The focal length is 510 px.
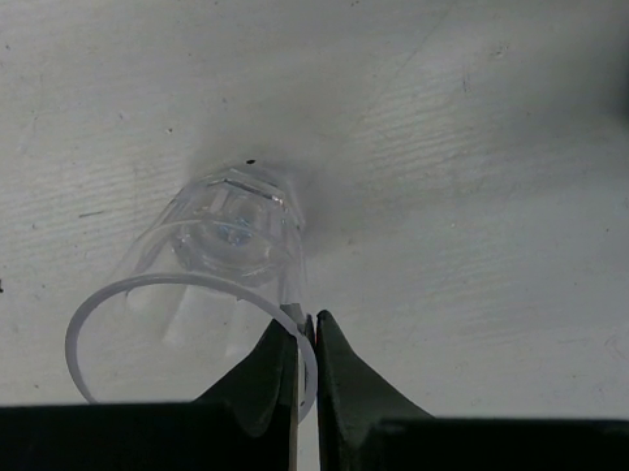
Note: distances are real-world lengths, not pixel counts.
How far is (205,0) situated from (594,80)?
0.408 ft

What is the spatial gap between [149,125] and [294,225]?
60mm

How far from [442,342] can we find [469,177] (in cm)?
7.2

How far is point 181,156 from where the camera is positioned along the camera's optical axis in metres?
0.175

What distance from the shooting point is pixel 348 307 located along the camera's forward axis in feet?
0.666

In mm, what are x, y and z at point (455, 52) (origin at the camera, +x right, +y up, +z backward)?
(44, 57, -160)

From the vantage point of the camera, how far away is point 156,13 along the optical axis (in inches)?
6.11

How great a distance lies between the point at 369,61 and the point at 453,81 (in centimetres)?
2.8

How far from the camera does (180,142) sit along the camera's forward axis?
0.567ft

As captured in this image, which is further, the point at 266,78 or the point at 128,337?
the point at 128,337

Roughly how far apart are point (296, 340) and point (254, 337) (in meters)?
0.081

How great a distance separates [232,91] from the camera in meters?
0.166

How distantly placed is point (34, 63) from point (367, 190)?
0.116m

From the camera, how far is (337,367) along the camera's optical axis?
10.2cm

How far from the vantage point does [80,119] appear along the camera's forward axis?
6.67 inches

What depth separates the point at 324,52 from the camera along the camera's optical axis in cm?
16.0

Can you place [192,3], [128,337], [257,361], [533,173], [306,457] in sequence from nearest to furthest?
[257,361]
[192,3]
[533,173]
[128,337]
[306,457]

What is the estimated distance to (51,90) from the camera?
0.165 metres

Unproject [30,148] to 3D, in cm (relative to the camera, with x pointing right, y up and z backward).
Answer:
(-9.7, 3.0, -17.4)

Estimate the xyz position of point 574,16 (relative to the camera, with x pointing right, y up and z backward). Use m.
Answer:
(0.079, 0.066, -0.156)

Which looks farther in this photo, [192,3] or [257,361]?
[192,3]

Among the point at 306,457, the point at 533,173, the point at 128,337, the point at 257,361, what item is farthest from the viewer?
the point at 306,457

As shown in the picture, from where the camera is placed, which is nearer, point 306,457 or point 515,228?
point 515,228
